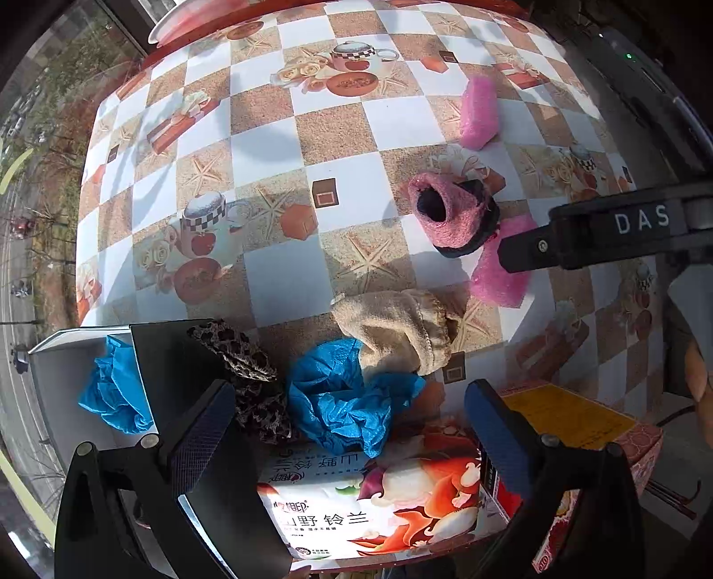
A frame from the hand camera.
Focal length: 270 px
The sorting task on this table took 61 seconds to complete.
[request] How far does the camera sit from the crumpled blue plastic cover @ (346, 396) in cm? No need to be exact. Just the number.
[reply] 16
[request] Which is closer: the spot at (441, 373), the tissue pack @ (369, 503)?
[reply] tissue pack @ (369, 503)
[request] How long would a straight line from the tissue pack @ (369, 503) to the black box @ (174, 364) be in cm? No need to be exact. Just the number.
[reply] 15
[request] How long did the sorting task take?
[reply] The sorting task took 61 seconds.
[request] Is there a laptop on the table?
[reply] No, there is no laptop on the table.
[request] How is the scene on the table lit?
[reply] The table is brightly lit, with some shadows falling across it.
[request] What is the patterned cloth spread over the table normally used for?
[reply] Covering and protecting a table
